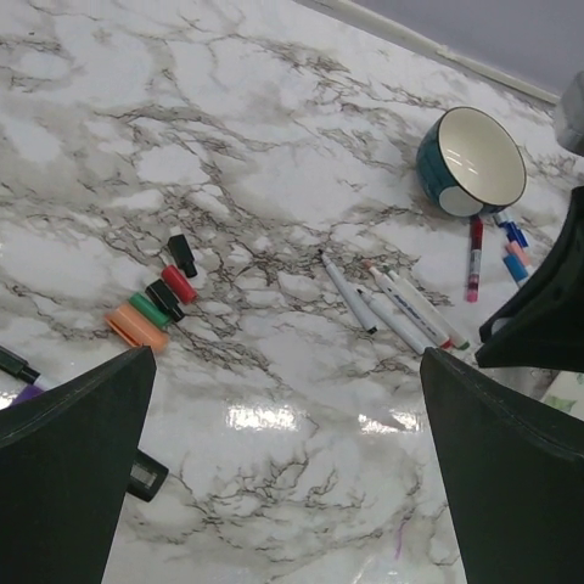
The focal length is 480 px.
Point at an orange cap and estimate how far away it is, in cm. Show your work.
Pixel: (124, 319)
Opposite edges: (113, 311), (160, 350)
Size in pixels = √((160 - 113)² + (350 - 311)²) = 61 px
Actual size ≈ 4.1 cm
Depth = focal length × actual size / size in pixels = 480 × 4.1 / 61 = 32.3 cm
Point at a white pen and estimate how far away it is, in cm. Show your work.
Pixel: (357, 304)
Opposite edges: (319, 251), (375, 330)
Size in pixels = √((375 - 319)² + (330 - 251)²) = 97 px
Actual size ≈ 8.6 cm
Depth = focal length × actual size / size in pixels = 480 × 8.6 / 97 = 42.6 cm
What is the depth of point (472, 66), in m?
0.629
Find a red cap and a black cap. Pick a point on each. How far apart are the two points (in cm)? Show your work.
Red cap: at (173, 276), depth ≈ 35.7 cm
Black cap: at (164, 298), depth ≈ 34.8 cm
Offset in the image plane ≈ 1.7 cm
Depth offset = 35.7 - 34.8 = 0.9 cm
Distance = √(offset in the image plane² + depth offset²) = √(1.7² + 0.9²) = 1.9 cm
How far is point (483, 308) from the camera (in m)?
0.491
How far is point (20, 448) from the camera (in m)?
0.081
